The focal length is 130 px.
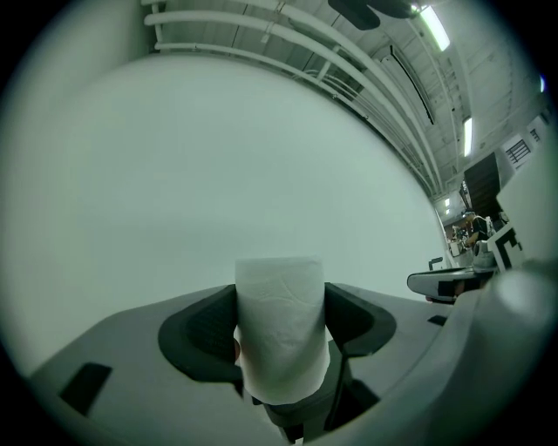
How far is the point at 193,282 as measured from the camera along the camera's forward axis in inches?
5.41

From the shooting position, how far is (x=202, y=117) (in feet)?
0.779

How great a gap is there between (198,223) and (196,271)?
0.064 m

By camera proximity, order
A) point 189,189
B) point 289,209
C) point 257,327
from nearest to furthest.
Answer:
point 257,327 → point 189,189 → point 289,209

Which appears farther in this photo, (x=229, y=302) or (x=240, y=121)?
(x=240, y=121)

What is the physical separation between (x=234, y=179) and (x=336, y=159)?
33.5 centimetres

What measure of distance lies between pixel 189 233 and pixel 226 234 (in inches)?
1.96

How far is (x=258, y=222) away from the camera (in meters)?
0.200

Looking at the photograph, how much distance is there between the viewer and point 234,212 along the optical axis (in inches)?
7.53

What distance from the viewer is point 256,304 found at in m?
0.070

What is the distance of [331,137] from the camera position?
18.25 inches

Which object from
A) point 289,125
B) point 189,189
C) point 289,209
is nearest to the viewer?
point 189,189

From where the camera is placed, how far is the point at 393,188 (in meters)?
0.613

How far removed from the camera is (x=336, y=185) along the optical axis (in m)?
0.322

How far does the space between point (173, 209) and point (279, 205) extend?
0.165m

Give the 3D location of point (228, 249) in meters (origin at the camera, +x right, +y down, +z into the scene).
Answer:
(-0.069, 0.038, 0.170)

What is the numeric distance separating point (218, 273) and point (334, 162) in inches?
16.18

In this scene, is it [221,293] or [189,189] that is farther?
[189,189]

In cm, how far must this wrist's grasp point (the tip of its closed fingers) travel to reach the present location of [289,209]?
14.4

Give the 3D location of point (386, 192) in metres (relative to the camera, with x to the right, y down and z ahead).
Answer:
(0.509, -0.135, 0.518)

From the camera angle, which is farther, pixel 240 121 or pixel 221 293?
pixel 240 121

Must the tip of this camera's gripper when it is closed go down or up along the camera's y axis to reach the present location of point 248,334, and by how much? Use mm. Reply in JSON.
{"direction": "down", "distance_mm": 20}

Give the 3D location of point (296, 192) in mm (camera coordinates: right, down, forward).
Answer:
(34, -56, 253)

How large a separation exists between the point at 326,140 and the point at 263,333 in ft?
1.769

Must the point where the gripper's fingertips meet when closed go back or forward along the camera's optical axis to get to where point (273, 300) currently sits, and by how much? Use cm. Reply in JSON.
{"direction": "back", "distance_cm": 4.1}

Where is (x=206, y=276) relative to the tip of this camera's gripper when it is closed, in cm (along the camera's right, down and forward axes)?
(-10.0, 1.6, 3.6)

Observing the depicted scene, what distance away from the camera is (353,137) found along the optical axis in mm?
636
